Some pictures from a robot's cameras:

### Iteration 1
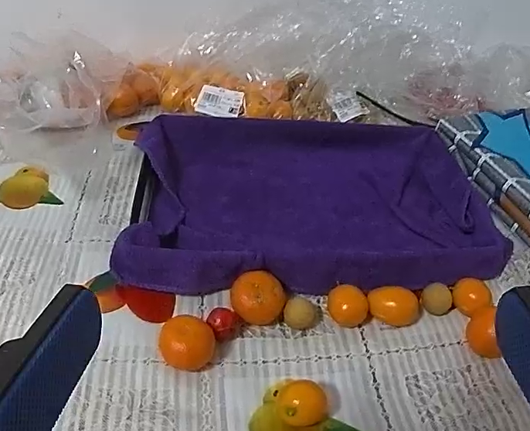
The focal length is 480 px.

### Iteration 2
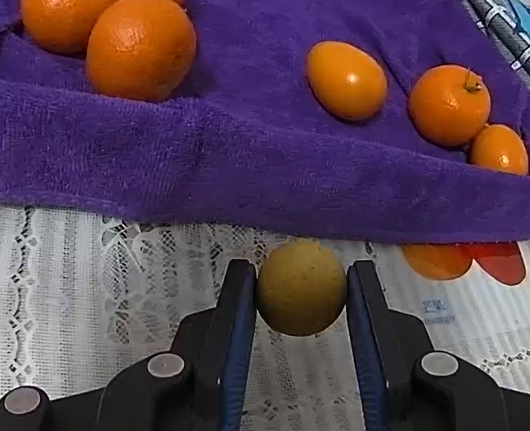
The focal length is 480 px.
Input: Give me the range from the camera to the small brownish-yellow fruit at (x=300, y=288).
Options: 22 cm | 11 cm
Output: 11 cm
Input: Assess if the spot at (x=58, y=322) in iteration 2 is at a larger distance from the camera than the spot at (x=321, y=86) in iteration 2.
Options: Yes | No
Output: No
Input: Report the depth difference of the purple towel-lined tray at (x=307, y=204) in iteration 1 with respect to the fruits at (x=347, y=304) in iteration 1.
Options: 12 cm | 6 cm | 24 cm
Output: 12 cm
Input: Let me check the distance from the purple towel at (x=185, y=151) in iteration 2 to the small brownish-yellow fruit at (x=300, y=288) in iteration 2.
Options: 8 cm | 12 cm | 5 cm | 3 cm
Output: 5 cm
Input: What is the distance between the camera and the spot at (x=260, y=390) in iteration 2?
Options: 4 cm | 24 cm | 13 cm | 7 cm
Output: 13 cm
